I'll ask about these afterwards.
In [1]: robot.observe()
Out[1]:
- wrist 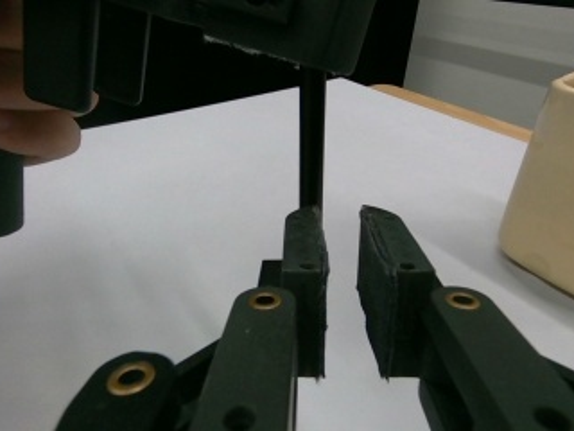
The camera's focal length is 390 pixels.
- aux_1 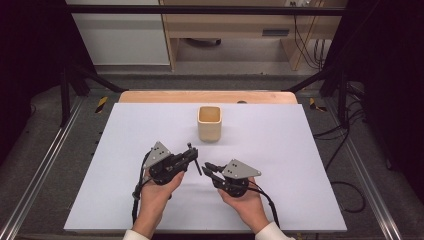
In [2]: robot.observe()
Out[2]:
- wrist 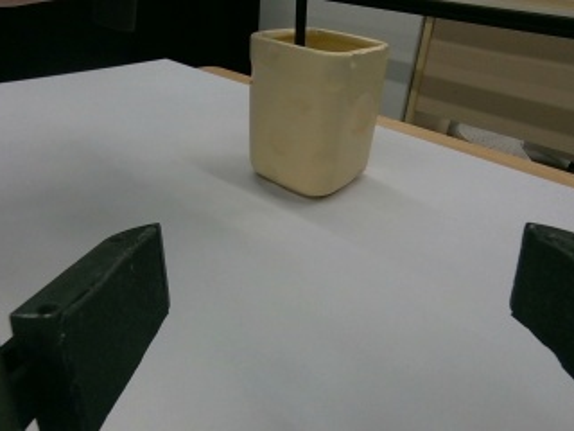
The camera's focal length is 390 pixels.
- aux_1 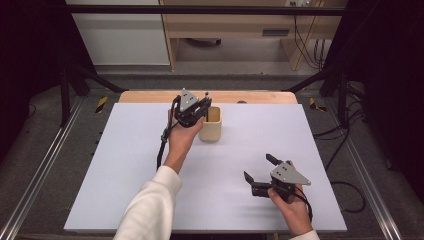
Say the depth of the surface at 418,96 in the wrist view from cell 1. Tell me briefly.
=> I'd say 0.590 m.
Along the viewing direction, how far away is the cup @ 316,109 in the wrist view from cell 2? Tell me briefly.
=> Looks like 0.258 m.
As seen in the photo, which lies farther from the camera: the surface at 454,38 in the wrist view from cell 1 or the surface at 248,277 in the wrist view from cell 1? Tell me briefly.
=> The surface at 454,38 in the wrist view from cell 1 is the farther one.
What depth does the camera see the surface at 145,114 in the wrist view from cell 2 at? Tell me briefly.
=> 0.441 m, roughly.
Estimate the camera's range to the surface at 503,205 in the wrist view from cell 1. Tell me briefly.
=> It's 0.296 m away.
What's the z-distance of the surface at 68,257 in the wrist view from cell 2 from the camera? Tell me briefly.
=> The depth is 0.236 m.
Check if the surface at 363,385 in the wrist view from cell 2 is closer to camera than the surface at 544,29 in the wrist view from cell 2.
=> yes
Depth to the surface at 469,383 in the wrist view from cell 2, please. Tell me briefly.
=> Estimated at 0.176 m.
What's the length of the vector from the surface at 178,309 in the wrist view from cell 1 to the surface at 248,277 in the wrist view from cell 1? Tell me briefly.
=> The distance is about 0.044 m.
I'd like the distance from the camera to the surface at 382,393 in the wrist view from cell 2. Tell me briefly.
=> 0.170 m.
